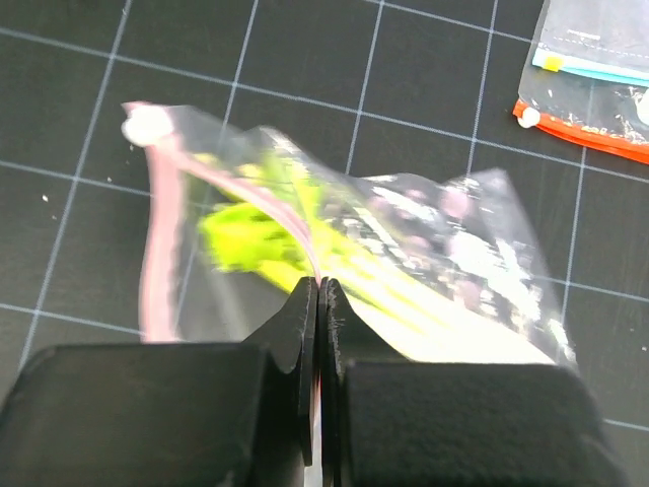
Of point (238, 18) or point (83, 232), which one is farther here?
point (238, 18)

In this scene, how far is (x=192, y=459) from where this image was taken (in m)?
0.029

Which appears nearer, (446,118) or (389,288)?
(389,288)

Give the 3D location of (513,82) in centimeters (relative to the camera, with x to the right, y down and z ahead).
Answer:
(17.1, -14.6, 35.8)

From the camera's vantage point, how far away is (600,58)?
0.354 meters

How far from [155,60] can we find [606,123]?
0.399 metres

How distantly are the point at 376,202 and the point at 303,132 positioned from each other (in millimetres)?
86

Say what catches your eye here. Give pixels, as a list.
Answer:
- green food [242, 240]
- pink zipper [276, 201]

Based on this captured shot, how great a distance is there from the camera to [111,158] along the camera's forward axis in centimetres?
31.9

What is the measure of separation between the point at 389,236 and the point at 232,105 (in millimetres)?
171

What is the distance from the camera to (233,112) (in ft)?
1.090

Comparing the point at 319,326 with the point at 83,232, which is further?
the point at 83,232

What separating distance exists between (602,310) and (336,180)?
0.845ft

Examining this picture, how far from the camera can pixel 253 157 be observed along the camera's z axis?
0.328 m

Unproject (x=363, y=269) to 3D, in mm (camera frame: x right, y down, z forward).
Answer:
(29, 20, 305)

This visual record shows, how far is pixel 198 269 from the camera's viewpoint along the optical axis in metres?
0.316

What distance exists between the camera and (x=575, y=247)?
34.6 centimetres

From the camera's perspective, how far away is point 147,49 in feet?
1.088
